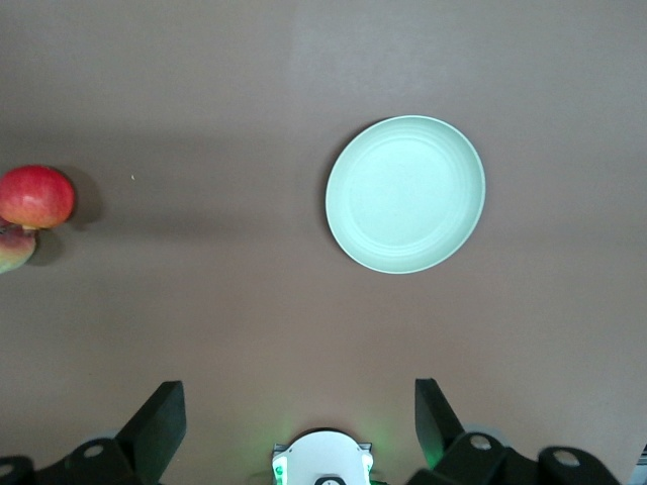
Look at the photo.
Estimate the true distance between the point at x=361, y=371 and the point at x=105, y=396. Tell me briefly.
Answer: Around 43.2cm, point to point.
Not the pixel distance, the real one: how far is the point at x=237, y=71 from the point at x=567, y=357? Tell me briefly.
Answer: 72.5cm
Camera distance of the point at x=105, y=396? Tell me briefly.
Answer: Depth: 64.8cm.
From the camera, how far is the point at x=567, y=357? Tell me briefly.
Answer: 70.2cm or so.
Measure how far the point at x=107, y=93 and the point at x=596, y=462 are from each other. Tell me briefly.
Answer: Best guess: 57.7cm.
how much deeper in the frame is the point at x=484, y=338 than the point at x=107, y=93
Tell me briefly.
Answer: Close to 18.2cm.
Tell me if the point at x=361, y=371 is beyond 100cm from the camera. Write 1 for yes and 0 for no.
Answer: 0
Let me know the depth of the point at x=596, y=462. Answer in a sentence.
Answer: The point at x=596, y=462 sits about 9.5cm away.
